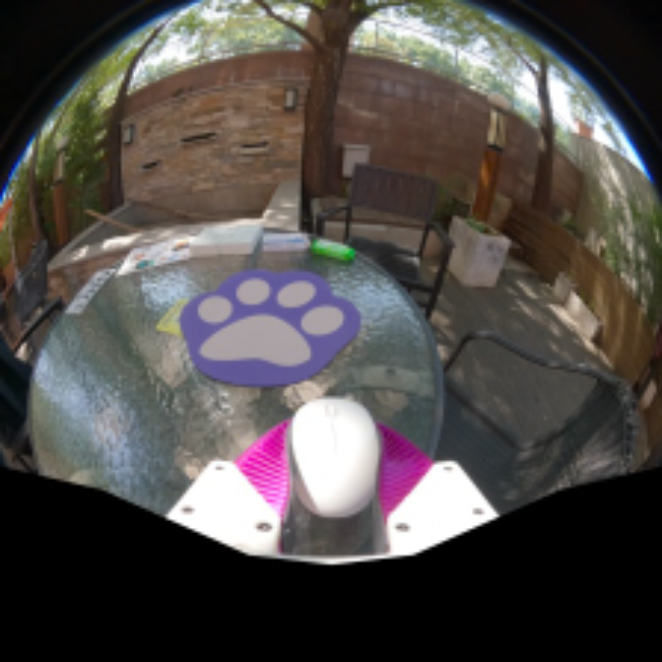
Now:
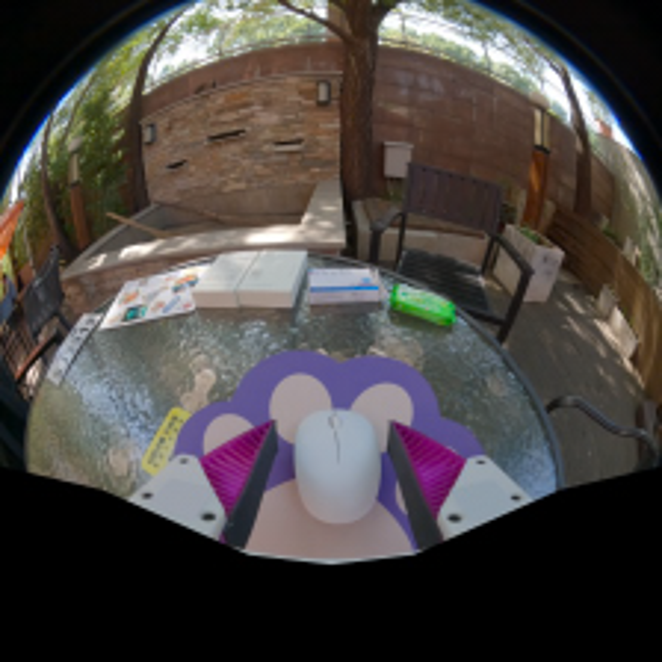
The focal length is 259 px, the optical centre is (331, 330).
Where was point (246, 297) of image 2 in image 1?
[224, 248]
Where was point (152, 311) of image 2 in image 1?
[158, 262]
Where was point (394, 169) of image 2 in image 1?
[349, 170]
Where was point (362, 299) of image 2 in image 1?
[294, 249]
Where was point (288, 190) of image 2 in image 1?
[252, 190]
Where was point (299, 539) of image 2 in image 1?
[247, 345]
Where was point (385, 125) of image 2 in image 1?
[346, 129]
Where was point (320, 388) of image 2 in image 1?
[265, 285]
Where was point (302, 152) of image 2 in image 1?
[267, 154]
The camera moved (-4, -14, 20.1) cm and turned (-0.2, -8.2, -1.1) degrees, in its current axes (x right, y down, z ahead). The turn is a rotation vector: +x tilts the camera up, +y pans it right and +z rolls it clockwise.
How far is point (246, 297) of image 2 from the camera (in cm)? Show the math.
Match in image 1: (224, 248)
Lens distortion: too large to triangulate
Depth ≈ 34.1 cm
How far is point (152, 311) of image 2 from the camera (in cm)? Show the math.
Match in image 1: (158, 262)
Lens distortion: too large to triangulate
Depth ≈ 34.9 cm
